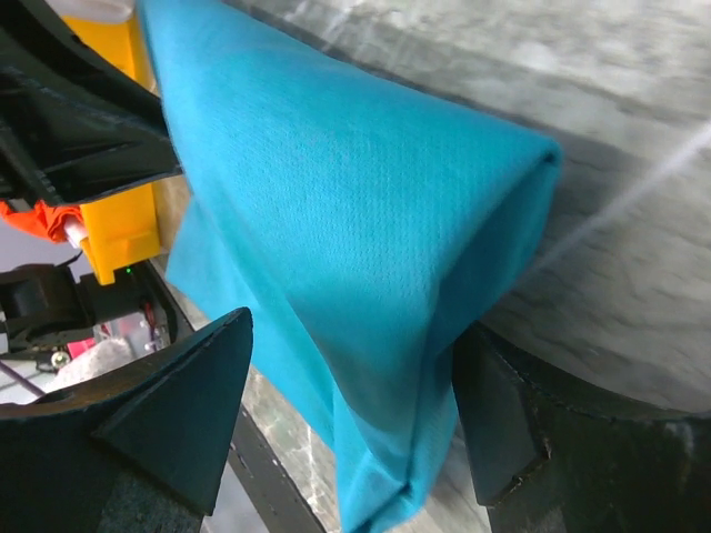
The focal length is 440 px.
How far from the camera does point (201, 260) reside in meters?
0.27

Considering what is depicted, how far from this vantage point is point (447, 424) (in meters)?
0.14

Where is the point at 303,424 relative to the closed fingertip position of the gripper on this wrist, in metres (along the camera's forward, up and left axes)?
(0.135, -0.086, 0.034)

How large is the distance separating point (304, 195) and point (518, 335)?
0.251 ft

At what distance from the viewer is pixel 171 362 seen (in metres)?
0.09

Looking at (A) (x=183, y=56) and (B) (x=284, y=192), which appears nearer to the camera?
(B) (x=284, y=192)

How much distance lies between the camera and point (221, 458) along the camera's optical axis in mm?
118

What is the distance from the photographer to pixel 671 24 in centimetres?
8.4

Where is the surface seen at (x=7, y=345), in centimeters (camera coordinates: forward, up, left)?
(43.1, -8.1, 35.7)

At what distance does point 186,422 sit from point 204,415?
0.01 m

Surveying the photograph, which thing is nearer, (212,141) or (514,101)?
(514,101)

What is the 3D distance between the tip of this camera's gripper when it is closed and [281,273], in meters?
0.04

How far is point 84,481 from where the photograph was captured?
0.205 ft

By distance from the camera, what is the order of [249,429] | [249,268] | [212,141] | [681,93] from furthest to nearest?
[249,429], [249,268], [212,141], [681,93]

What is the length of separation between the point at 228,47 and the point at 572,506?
15.3 centimetres

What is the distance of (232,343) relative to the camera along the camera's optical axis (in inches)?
4.99

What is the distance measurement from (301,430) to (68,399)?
9.13 inches

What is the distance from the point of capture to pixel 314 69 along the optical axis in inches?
4.82

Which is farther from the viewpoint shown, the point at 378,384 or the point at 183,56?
the point at 183,56

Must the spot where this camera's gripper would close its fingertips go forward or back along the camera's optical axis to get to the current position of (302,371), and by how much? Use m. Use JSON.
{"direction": "forward", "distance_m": 0.054}

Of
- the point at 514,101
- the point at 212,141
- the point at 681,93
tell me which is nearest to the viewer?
the point at 681,93

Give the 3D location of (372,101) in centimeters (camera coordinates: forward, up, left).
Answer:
(10.6, 4.0, -0.2)

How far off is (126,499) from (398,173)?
0.08 m

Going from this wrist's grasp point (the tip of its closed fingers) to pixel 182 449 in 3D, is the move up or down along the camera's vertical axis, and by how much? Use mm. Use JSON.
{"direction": "down", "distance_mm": 21}

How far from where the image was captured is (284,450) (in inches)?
12.87

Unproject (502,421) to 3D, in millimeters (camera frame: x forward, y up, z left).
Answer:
(90, -33, -29)

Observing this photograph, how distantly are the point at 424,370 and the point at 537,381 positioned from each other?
0.04m
